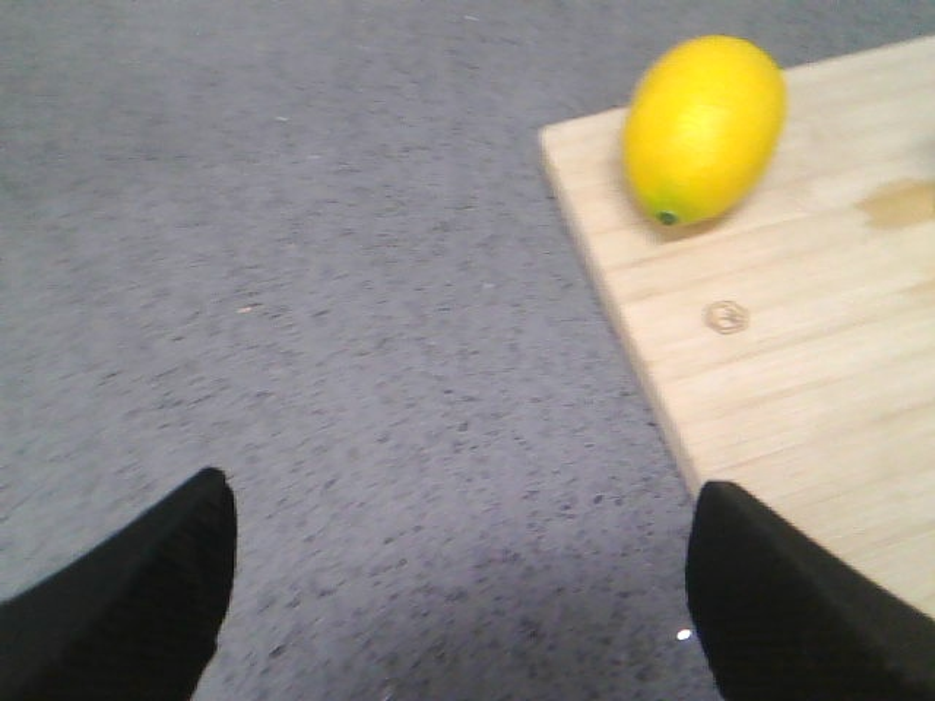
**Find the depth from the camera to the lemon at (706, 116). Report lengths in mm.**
282 mm

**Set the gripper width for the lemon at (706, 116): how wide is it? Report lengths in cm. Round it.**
6 cm

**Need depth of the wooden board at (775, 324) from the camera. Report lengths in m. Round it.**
0.29 m

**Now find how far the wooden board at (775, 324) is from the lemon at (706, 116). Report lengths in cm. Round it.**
9 cm

